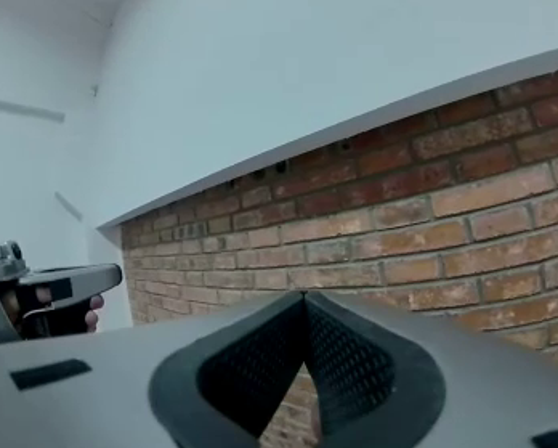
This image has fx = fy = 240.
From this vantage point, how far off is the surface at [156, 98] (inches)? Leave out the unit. 28.8
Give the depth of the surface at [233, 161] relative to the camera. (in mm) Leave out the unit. 508
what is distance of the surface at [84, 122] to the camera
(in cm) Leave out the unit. 128.0
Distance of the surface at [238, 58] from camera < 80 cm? yes
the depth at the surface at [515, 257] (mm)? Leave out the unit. 328
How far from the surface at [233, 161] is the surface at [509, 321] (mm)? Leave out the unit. 640
